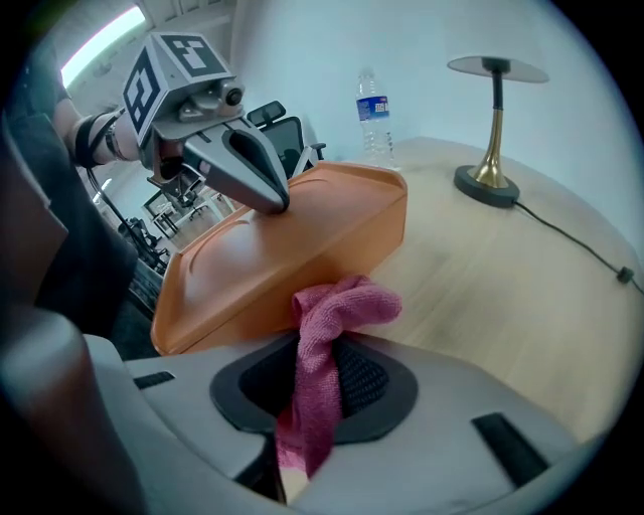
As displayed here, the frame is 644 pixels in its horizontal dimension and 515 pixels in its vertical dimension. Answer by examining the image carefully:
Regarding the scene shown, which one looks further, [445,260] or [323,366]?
[445,260]

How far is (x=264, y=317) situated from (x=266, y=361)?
0.037 m

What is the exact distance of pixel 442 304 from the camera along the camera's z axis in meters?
0.110

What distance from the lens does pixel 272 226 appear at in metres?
0.131

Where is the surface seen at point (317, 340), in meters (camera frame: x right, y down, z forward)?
(-0.001, 0.050, 0.082)

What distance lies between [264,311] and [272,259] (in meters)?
0.036

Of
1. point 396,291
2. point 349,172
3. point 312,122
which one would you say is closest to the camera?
point 396,291

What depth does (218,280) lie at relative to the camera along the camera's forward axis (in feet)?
0.334

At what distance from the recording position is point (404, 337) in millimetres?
106

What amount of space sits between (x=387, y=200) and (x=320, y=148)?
44.01 inches

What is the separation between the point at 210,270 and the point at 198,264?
1.21 inches

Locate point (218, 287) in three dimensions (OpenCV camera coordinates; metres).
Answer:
(-0.073, 0.023, 0.096)

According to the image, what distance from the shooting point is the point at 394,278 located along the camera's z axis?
0.470 feet

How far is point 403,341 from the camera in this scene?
104 mm

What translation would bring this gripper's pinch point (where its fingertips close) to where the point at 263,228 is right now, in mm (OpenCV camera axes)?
(-45, -78, 27)

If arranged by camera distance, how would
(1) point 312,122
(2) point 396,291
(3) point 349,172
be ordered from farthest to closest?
(1) point 312,122, (3) point 349,172, (2) point 396,291

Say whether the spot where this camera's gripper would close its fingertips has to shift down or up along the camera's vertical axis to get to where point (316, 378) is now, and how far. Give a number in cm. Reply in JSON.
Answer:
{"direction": "down", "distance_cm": 2.2}

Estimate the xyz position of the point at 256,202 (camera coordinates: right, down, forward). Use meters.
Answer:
(-0.058, -0.048, 0.129)

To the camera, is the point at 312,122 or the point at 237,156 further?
the point at 312,122

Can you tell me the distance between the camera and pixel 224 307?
0.083 m

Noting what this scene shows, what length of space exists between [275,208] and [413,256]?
0.154m

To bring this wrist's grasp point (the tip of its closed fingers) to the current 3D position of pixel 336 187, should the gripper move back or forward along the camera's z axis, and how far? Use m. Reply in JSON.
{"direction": "forward", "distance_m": 0.041}

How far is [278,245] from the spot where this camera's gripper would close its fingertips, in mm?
65

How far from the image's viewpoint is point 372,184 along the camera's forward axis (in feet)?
0.435

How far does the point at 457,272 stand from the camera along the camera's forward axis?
12.3 cm

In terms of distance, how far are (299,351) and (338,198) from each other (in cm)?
12.3

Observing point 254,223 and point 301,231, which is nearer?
point 301,231
